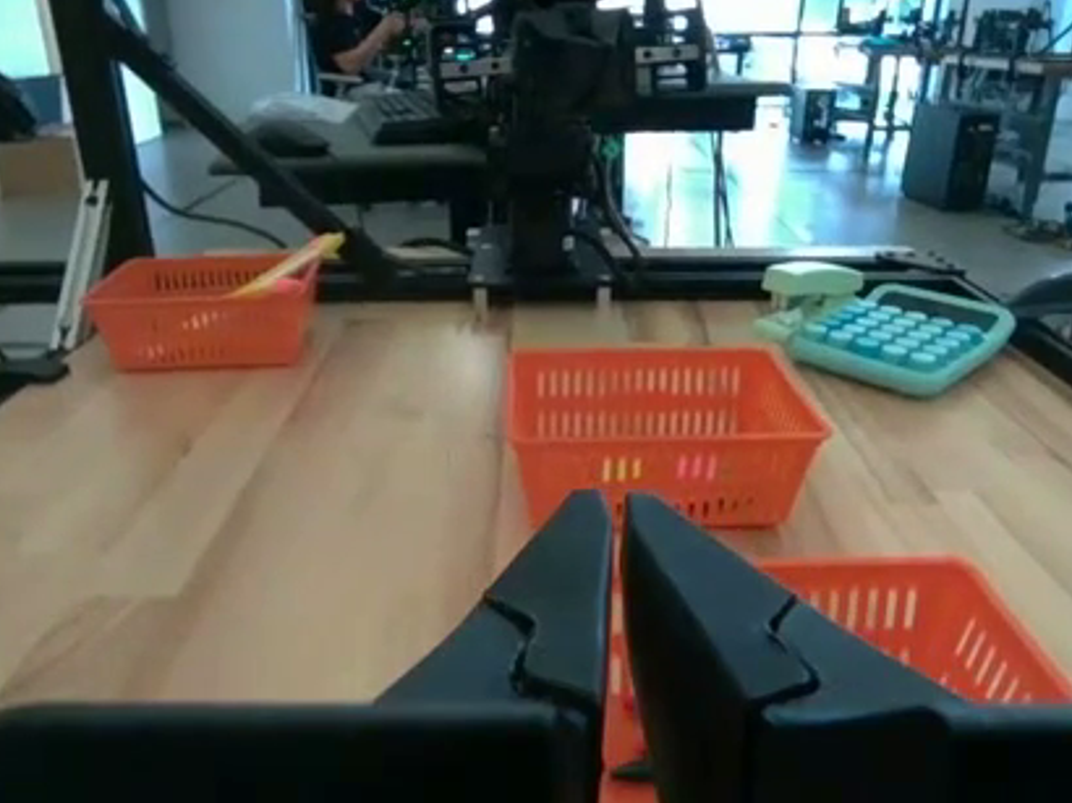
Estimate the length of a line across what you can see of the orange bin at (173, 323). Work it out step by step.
Actual size ~ 14.7 cm
Opposite edges: (93, 317), (312, 308)
Size in pixels = sqrt((312 - 93)**2 + (317 - 308)**2) = 219 px
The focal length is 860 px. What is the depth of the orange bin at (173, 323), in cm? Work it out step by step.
Distance from the camera = focal length * actual size / size in pixels = 860 * 14.7 / 219 = 57.7 cm
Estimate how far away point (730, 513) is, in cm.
41.2
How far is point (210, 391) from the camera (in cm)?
57.5
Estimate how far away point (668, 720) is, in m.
0.086
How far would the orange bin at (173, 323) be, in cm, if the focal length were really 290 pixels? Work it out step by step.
Distance from the camera = focal length * actual size / size in pixels = 290 * 14.7 / 219 = 19.5 cm
